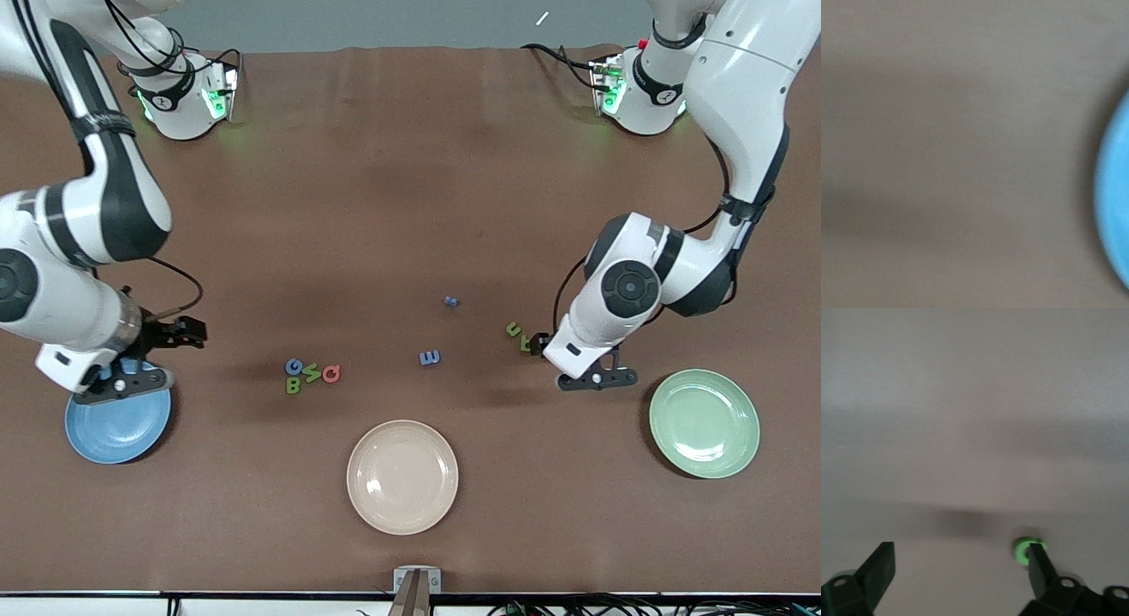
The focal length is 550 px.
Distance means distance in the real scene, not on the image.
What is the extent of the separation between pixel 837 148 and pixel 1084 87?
0.16m

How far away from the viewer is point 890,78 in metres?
0.34

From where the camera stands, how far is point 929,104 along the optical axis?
0.34m

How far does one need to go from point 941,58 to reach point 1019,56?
47mm

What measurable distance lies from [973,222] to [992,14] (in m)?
0.13

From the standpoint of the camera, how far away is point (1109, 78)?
341mm

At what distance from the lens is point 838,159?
1.139ft

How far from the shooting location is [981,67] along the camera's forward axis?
13.39 inches

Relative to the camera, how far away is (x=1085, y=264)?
35.7cm

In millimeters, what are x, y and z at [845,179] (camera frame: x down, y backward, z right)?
(17, -349, -83)

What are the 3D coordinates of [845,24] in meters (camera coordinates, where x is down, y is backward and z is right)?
(-0.078, -0.336, -0.079)

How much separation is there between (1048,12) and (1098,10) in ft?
0.10

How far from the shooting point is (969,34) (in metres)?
0.34

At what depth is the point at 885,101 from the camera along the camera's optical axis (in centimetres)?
34.2

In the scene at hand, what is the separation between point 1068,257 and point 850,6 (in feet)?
0.68

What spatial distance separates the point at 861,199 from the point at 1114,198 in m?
0.16

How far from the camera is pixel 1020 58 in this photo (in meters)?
0.34

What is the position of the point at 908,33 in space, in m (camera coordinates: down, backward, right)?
(-0.073, -0.337, -0.041)
